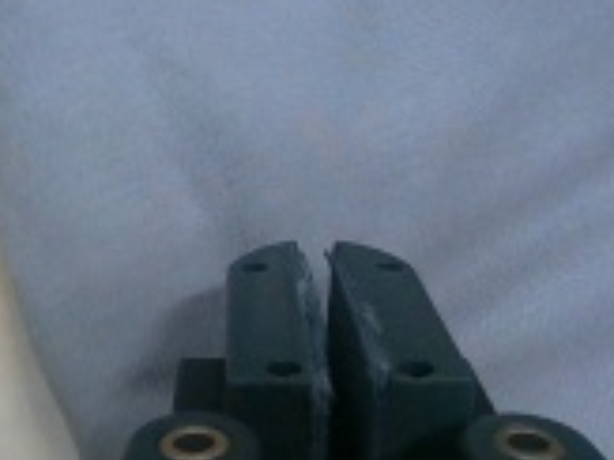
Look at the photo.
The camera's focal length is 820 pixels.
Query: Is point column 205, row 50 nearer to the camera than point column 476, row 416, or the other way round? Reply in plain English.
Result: Point column 476, row 416, I think.
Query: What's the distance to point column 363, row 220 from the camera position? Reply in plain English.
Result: The depth is 4.5in.
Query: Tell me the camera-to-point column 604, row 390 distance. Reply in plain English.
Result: It's 4.0in away.
